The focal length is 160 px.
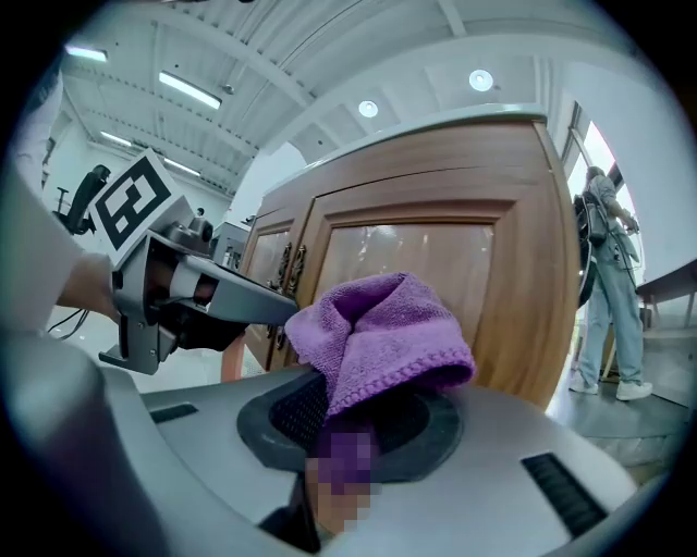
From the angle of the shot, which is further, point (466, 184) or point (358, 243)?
point (358, 243)

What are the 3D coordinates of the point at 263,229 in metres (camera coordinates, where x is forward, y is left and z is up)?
(0.350, 0.208, 0.119)

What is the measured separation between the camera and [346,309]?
101mm

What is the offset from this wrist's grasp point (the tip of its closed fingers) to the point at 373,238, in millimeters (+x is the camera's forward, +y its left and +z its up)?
(52, -28, 94)

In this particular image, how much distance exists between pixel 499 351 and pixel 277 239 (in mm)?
339

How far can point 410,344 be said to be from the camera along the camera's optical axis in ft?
0.237

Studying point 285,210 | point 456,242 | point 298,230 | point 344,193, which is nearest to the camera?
point 456,242

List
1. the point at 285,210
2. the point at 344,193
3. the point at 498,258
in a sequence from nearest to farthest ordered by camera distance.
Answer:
the point at 498,258
the point at 344,193
the point at 285,210

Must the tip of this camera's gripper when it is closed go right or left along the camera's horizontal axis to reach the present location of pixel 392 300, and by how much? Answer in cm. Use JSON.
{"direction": "right", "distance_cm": 3.1}

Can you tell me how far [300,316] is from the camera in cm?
11.1

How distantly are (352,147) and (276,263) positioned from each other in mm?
226

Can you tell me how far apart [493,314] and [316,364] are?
11.2 centimetres

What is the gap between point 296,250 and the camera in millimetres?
228

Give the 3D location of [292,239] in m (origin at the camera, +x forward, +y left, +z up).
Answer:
(0.242, 0.092, 0.062)

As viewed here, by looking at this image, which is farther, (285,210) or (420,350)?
(285,210)

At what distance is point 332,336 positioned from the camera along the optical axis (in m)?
0.088

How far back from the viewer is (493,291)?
8.8 centimetres

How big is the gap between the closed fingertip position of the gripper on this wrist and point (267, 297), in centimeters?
7.4

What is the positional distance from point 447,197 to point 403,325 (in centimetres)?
10.9

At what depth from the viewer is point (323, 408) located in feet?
0.266

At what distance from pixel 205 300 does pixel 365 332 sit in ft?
0.382

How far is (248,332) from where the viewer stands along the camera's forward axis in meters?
0.277

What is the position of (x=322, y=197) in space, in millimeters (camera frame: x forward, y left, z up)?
(221, 42, 119)

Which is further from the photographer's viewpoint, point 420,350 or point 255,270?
point 255,270

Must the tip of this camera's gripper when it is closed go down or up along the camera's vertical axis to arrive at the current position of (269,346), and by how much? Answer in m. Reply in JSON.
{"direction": "down", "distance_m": 0.045}

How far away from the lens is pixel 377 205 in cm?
15.8
